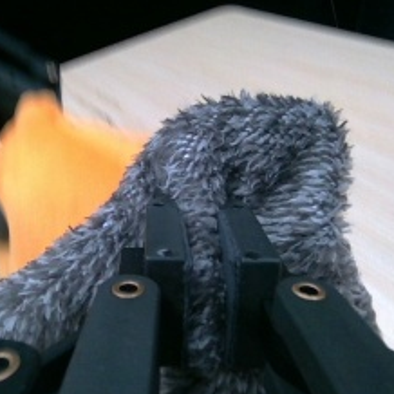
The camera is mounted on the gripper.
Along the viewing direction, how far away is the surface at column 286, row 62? Roughly 49.5 centimetres.
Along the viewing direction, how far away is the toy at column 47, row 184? Roughly 14.5 centimetres.
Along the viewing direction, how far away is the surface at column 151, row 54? Roughly 55.7 centimetres.
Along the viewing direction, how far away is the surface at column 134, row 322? Roughly 6.0 centimetres.
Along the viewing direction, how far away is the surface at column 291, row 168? Roughly 10.0 centimetres.
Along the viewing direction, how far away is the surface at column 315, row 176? Roughly 9.8 centimetres.
